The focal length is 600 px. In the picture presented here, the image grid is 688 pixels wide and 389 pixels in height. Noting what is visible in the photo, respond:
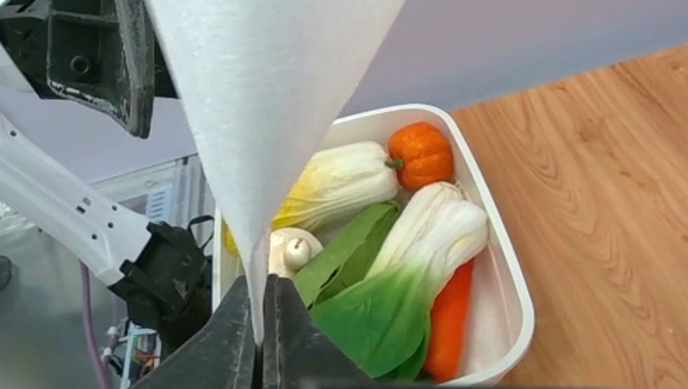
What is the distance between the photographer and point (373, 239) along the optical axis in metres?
0.634

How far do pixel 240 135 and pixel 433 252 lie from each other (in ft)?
1.541

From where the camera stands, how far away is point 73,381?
25.15 inches

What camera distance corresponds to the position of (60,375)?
2.123ft

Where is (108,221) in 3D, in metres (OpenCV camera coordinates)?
(-0.215, 0.025, 0.526)

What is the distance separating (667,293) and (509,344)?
150 mm

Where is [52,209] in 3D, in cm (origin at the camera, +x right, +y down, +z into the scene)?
(-25.5, 1.2, 49.8)

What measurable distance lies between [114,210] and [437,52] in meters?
0.468

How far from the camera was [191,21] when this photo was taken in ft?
0.305

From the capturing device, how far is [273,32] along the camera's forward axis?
0.093 metres

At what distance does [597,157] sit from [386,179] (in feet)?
0.755

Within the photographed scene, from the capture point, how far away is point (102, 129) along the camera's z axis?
2.699 ft

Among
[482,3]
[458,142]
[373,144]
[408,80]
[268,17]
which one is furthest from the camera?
[408,80]

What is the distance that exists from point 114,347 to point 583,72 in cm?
69.4

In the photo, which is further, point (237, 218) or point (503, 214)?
point (503, 214)

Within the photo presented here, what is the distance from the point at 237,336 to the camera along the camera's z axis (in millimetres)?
100

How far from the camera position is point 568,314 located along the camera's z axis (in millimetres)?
574

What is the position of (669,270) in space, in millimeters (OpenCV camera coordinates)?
(291, 70, 582)

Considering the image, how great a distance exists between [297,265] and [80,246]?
211 millimetres

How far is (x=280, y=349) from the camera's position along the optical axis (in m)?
0.094

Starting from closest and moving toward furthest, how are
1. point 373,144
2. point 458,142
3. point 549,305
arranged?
point 549,305, point 458,142, point 373,144

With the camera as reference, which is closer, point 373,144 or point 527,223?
point 527,223

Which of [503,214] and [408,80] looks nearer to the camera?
[503,214]
